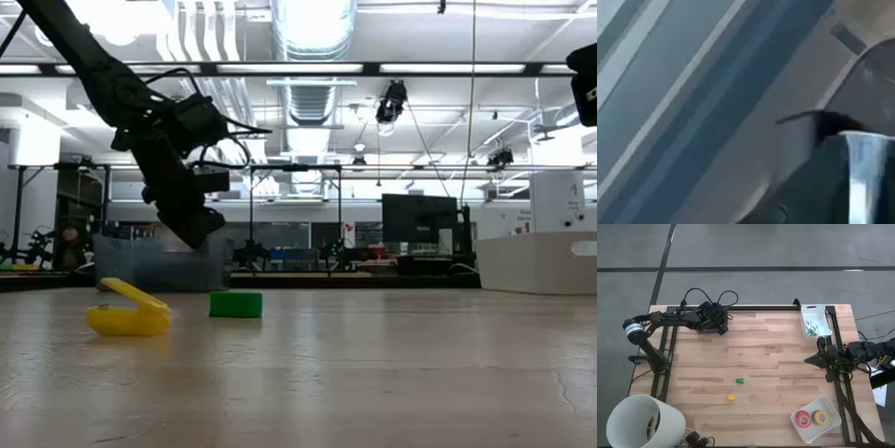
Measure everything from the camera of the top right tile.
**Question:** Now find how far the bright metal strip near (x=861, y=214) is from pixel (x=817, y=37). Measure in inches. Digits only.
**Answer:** 4.1

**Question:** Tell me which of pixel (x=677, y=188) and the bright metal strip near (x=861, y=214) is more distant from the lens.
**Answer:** pixel (x=677, y=188)

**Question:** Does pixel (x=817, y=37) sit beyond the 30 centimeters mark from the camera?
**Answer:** no

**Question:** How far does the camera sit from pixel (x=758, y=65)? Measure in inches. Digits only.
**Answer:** 7.3

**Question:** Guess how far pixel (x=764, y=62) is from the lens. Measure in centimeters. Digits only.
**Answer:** 18.6

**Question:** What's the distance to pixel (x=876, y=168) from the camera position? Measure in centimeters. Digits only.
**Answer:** 9.5

